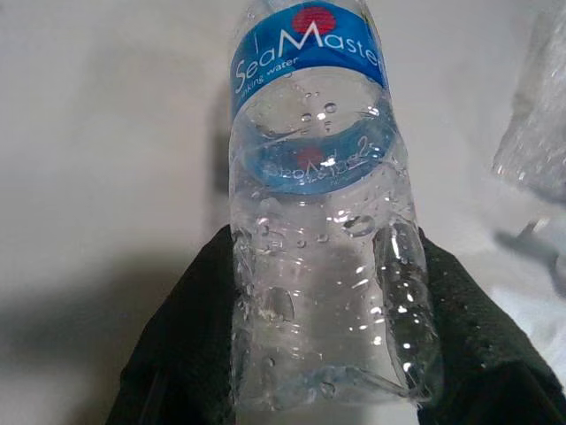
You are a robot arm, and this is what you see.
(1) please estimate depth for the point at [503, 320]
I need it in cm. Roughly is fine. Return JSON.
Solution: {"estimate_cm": 7}
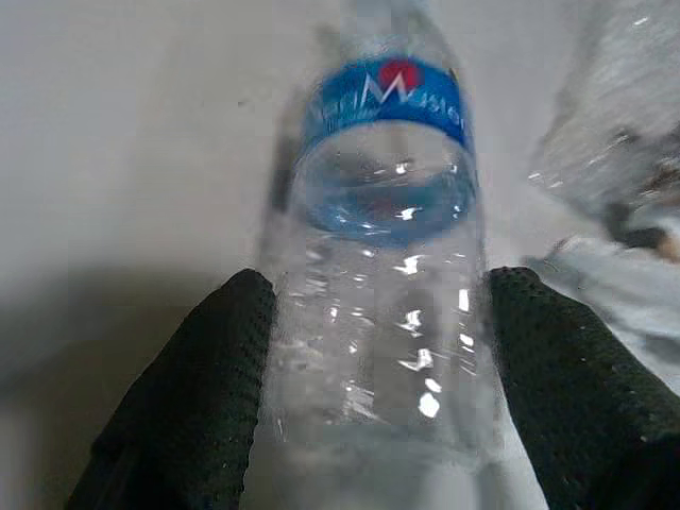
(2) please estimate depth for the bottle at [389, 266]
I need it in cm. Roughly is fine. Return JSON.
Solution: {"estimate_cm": 10}
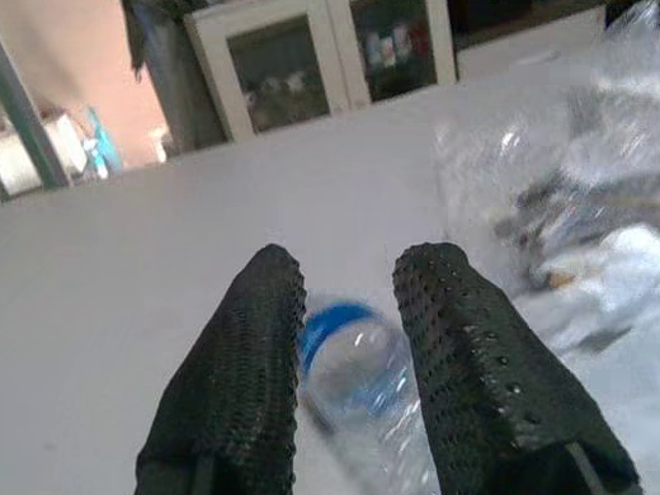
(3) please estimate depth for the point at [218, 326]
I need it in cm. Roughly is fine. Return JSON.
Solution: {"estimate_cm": 7}
